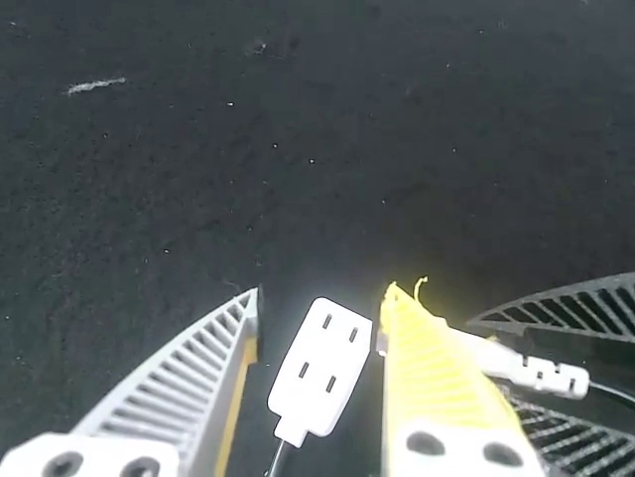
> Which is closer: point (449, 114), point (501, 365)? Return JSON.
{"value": "point (501, 365)"}
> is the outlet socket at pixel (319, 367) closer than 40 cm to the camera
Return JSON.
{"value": true}
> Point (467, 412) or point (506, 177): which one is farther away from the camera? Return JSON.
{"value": "point (506, 177)"}
